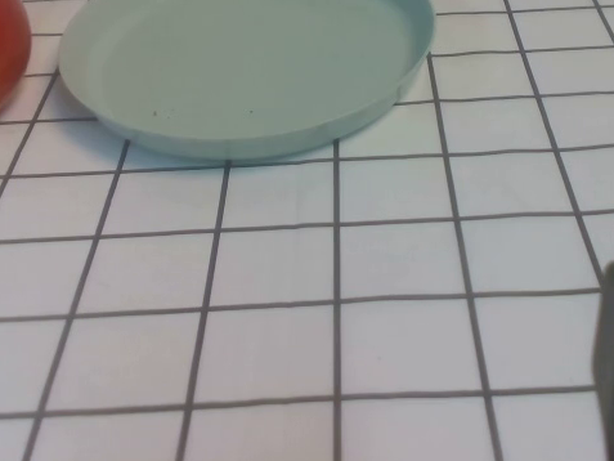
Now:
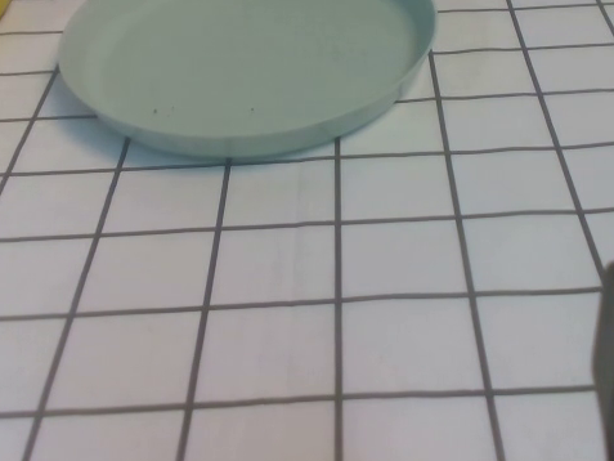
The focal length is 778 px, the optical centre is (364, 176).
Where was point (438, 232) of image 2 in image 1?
[436, 234]
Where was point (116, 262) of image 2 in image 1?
[116, 263]
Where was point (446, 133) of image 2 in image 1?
[444, 135]
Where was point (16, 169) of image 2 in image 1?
[16, 171]
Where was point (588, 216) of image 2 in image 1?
[586, 218]
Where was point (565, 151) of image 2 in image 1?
[563, 153]
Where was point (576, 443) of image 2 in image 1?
[573, 444]
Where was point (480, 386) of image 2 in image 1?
[478, 387]
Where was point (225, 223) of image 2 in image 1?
[225, 225]
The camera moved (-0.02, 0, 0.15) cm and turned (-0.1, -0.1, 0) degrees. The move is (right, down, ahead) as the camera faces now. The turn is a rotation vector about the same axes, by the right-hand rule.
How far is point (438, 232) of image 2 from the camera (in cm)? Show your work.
Same point in image 1: (436, 234)
Lens distortion: small
With the camera's turn undone = (436, 234) rotated by (0.1, 0.1, 0) degrees = (437, 233)
Shift in x = 437 − 438 = -1 px, too small to triangulate
Depth ≈ 32.3 cm
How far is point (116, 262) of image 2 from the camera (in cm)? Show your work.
Same point in image 1: (116, 263)
Lens distortion: small
With the camera's turn undone = (116, 263) rotated by (0.1, 0.1, 0) degrees = (118, 262)
Shift in x = 118 − 116 = 2 px, too small to triangulate
Depth ≈ 31.7 cm
